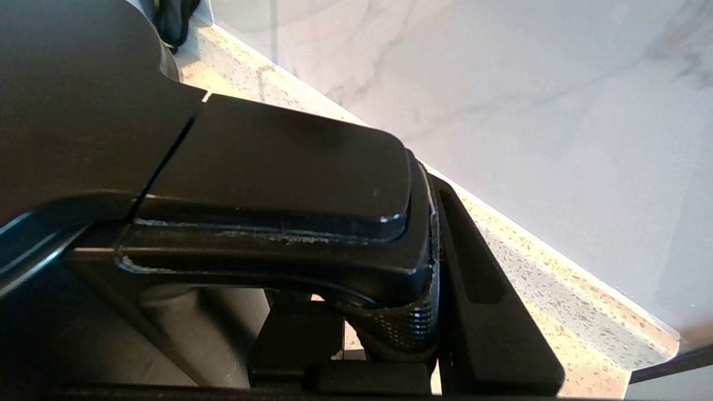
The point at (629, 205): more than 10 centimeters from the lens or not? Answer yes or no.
yes

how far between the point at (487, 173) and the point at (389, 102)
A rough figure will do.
9 centimeters

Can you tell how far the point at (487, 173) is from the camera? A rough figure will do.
26 centimeters

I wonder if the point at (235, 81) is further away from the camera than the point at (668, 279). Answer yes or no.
yes

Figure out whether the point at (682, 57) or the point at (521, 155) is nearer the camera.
the point at (682, 57)

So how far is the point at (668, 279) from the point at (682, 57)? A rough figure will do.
13 centimeters

